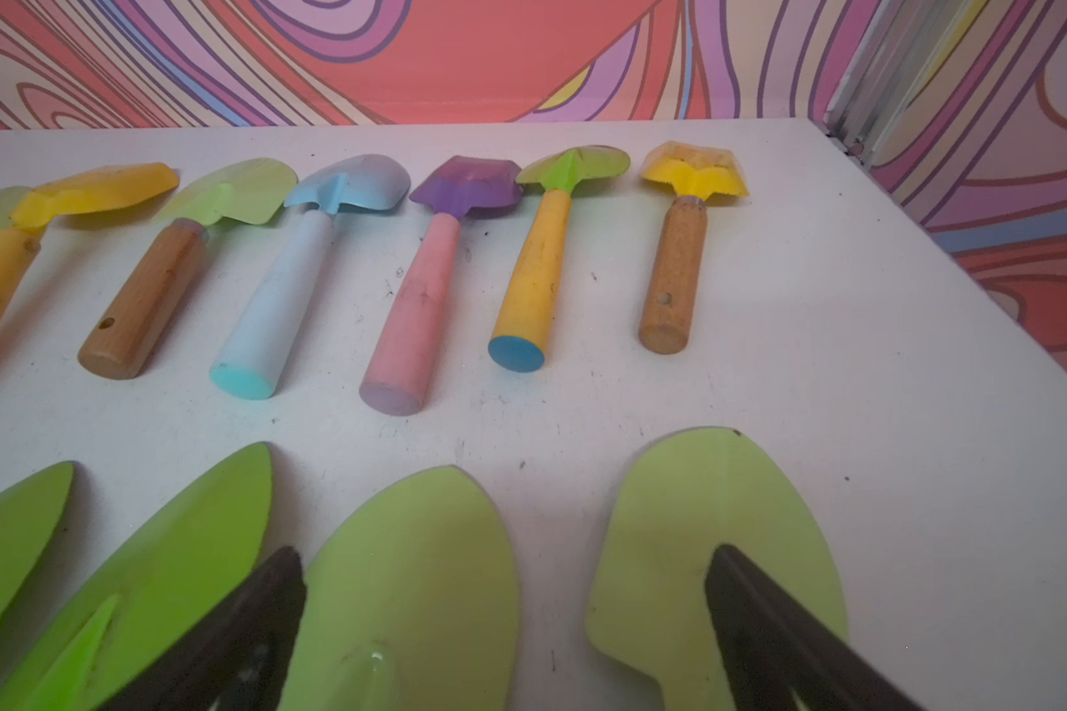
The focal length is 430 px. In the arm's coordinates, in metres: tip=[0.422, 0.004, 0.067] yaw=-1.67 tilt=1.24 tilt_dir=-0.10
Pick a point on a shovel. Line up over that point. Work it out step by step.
Shovel: at (240, 192)
Where the gripper would land: (503, 628)
Gap right in the picture: about -0.166 m
Gap up in the picture: about 0.213 m
Picture right, in the arm's axes = (cos(yaw), sin(yaw)) = (cos(-1.67), sin(-1.67)) = (-0.099, -0.995)
Picture up, in the arm's axes = (-sin(yaw), cos(yaw)) = (0.995, -0.099)
Move = gap right * picture right + gap up * picture up = -0.166 * (-0.099, -0.995) + 0.213 * (0.995, -0.099) = (0.228, 0.144) m
Goal = tip + move = (0.422, 0.004) + (0.228, 0.144) = (0.650, 0.148) m
Length of the move = sqrt(0.228^2 + 0.144^2) = 0.270 m
Lined up before the move (within 0.02 m)? 0.270 >= 0.02, so no
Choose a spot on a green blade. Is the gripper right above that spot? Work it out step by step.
Green blade: at (185, 560)
Where the gripper would land: (503, 628)
Gap right in the picture: about -0.097 m
Gap up in the picture: about 0.013 m
Picture right, in the arm's axes = (cos(yaw), sin(yaw)) = (cos(-1.67), sin(-1.67)) = (-0.099, -0.995)
Picture up, in the arm's axes = (-sin(yaw), cos(yaw)) = (0.995, -0.099)
Move = gap right * picture right + gap up * picture up = -0.097 * (-0.099, -0.995) + 0.013 * (0.995, -0.099) = (0.023, 0.095) m
Goal = tip + move = (0.422, 0.004) + (0.023, 0.095) = (0.445, 0.099) m
Length of the move = sqrt(0.023^2 + 0.095^2) = 0.098 m
Lined up (within 0.02 m)? 0.098 >= 0.02, so no
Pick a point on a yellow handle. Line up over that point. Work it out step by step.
Yellow handle: at (525, 318)
Where the gripper would land: (503, 628)
Gap right in the picture: about 0.008 m
Gap up in the picture: about 0.100 m
Picture right, in the arm's axes = (cos(yaw), sin(yaw)) = (cos(-1.67), sin(-1.67)) = (-0.099, -0.995)
Picture up, in the arm's axes = (-sin(yaw), cos(yaw)) = (0.995, -0.099)
Move = gap right * picture right + gap up * picture up = 0.008 * (-0.099, -0.995) + 0.100 * (0.995, -0.099) = (0.099, -0.018) m
Goal = tip + move = (0.422, 0.004) + (0.099, -0.018) = (0.521, -0.014) m
Length of the move = sqrt(0.099^2 + (-0.018)^2) = 0.101 m
Lined up before the move (within 0.02 m)? 0.101 >= 0.02, so no
